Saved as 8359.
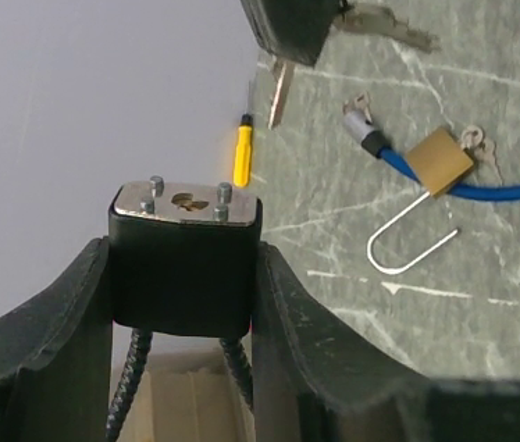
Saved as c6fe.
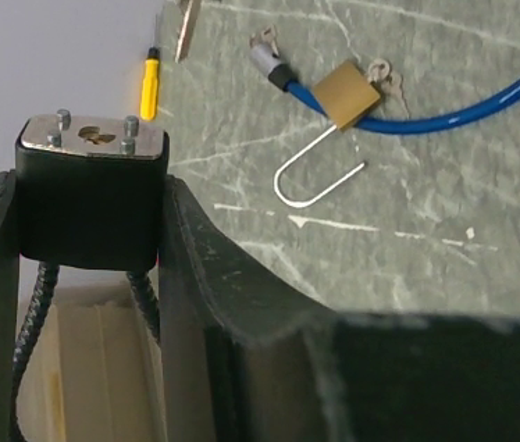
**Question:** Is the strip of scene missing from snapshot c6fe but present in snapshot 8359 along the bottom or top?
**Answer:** top

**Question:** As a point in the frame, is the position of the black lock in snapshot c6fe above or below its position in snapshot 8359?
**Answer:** above

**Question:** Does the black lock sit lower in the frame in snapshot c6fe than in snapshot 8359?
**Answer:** no

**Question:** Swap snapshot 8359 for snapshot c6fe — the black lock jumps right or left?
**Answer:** left

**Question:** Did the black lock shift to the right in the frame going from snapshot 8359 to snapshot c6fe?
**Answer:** no

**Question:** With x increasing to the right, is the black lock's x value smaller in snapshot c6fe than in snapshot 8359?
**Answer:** yes

